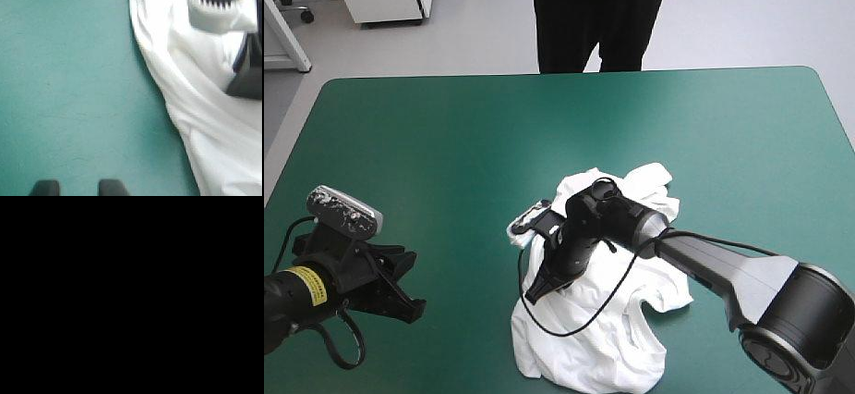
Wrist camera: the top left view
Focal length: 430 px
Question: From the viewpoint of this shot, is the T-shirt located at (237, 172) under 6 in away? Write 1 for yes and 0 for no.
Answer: 0

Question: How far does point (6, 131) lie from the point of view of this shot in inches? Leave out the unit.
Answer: 14.8

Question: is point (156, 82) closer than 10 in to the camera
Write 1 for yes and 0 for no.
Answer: 0

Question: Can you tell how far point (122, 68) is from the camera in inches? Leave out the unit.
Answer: 15.9

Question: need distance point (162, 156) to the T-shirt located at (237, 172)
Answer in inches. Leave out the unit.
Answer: 2.4

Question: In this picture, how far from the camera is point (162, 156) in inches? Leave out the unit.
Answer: 14.7

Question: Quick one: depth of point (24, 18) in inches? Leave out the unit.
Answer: 16.5

